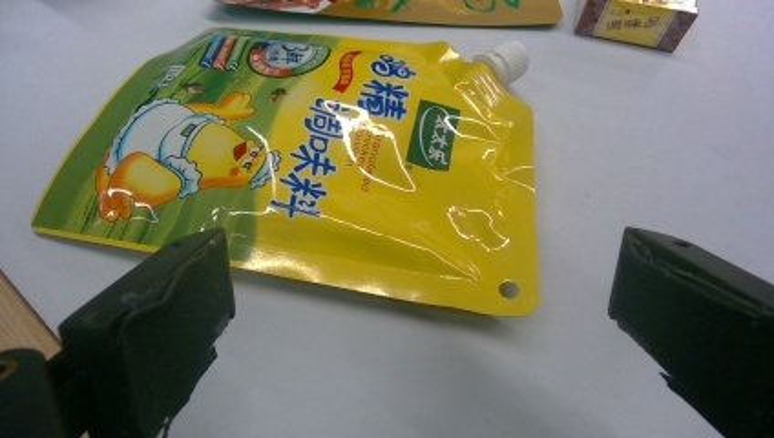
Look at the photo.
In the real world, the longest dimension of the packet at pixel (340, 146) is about 203 mm.
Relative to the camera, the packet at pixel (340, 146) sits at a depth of 165 mm.
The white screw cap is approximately 22 mm in width.
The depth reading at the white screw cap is 202 mm.
